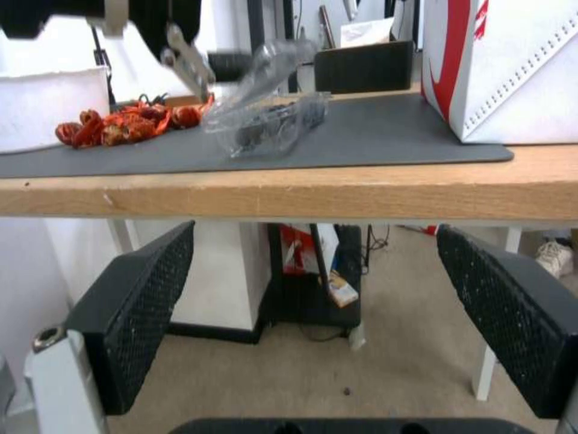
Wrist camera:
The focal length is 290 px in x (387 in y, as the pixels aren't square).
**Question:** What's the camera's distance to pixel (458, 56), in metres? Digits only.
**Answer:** 0.269

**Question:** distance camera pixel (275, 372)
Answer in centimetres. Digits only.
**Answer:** 109.7

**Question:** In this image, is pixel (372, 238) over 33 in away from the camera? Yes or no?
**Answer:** Yes.

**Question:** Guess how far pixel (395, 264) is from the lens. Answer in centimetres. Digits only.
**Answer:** 154.7

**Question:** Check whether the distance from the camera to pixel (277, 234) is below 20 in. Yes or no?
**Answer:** No.

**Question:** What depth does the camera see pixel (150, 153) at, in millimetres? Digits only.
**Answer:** 374

